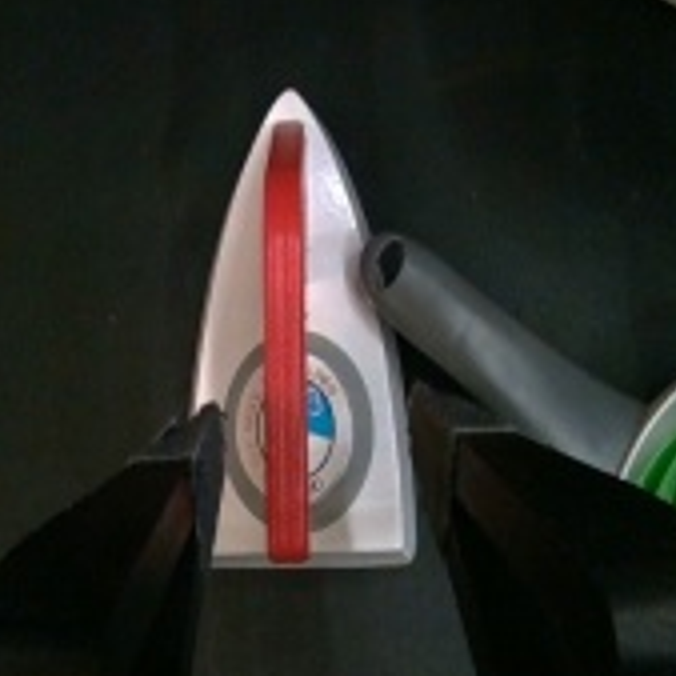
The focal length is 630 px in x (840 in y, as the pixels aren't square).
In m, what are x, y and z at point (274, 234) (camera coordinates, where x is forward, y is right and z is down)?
(0.178, -0.018, -0.022)

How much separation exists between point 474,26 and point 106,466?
188 millimetres

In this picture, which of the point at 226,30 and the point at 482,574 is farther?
the point at 226,30

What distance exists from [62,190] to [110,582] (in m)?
0.198

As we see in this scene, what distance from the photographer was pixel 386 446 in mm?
204

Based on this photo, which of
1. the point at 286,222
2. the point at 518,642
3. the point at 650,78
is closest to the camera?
the point at 518,642

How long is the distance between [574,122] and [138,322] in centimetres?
17.1

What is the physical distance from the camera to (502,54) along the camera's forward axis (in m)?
0.242

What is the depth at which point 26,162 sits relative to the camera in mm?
246

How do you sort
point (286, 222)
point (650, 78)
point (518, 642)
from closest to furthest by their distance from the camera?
point (518, 642) < point (286, 222) < point (650, 78)

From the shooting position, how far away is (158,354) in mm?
235

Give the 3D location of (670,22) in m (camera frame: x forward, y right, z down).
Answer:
(0.242, 0.121, -0.087)

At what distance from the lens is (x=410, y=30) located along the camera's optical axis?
24.5cm

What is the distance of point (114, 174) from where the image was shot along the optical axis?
0.243 meters

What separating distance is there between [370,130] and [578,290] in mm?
86

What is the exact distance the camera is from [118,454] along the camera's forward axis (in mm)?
232

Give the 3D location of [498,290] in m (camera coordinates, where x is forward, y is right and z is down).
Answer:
(0.229, 0.056, -0.013)

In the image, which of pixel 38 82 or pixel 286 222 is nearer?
pixel 286 222

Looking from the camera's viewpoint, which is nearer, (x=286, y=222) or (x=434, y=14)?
(x=286, y=222)

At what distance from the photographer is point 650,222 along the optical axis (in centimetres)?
23.2

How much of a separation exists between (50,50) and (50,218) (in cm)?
5.4

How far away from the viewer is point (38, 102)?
0.815 ft

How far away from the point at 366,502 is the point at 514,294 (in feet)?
0.257
